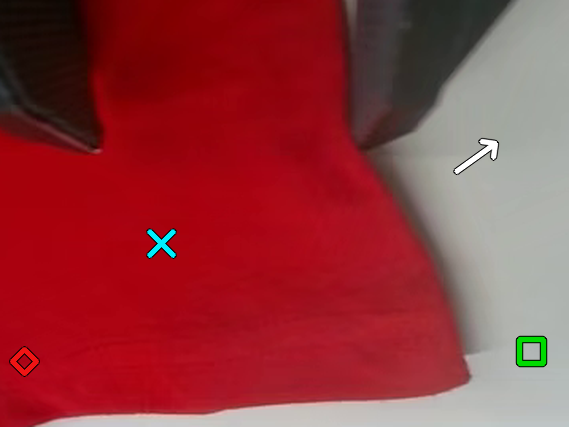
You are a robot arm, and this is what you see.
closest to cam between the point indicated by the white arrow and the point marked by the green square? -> Closer: the point indicated by the white arrow
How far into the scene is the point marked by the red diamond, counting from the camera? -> About 133 millimeters.
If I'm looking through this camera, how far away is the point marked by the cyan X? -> I'd estimate 113 millimeters.
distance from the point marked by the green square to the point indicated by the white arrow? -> It's about 45 millimeters.
